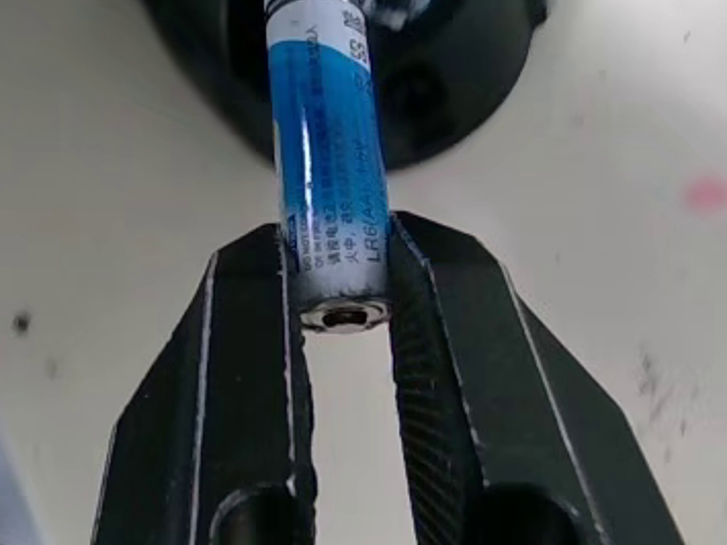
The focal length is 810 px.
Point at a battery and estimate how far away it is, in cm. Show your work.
Location: (322, 87)
Edge pixels: (275, 152), (377, 143)
Apparent span = √((377 - 275)² + (152 - 143)²) = 102 px
Real span ≈ 1.3 cm
Depth = focal length · real span / apparent span = 810 · 1.3 / 102 = 10.3 cm
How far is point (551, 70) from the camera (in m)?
0.130
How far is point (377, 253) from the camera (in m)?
0.092
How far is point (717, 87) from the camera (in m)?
0.124
